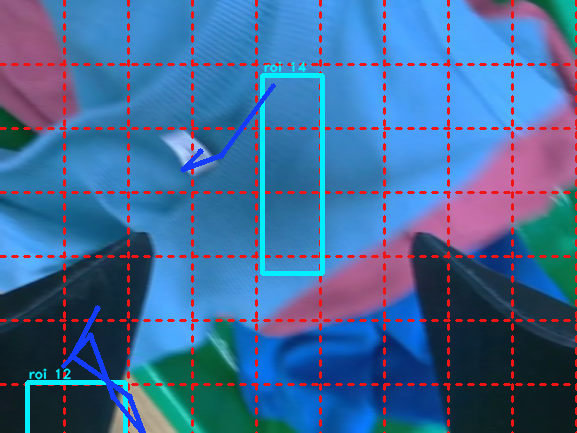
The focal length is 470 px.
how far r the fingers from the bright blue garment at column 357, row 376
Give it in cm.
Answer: Approximately 12.6 centimetres.
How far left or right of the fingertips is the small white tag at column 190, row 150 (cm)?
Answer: 3.1 centimetres to the left, roughly.
